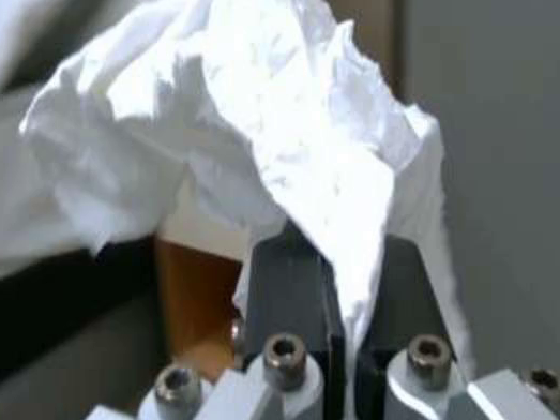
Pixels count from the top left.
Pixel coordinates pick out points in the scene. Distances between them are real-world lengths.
| line length point (93,357) to point (10,354) | 170 mm |
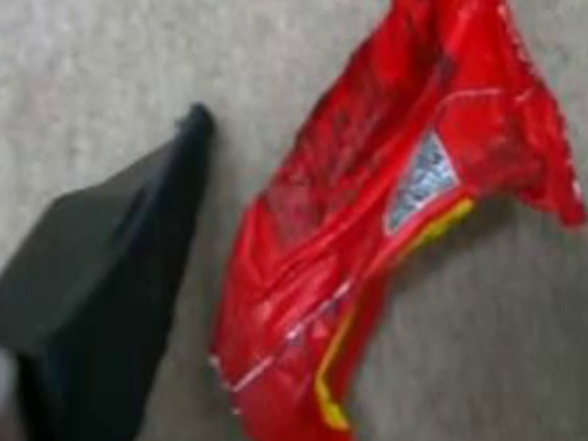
| line length point (274,10) to the flat red packet at pixel (393,193) | 40 mm |
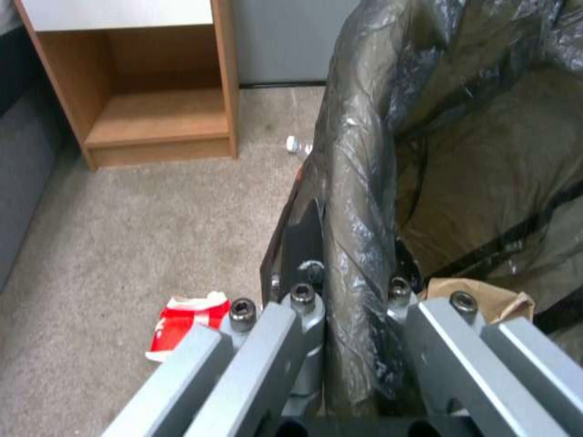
| line length point (380,121) to point (340,100) | 18 mm |
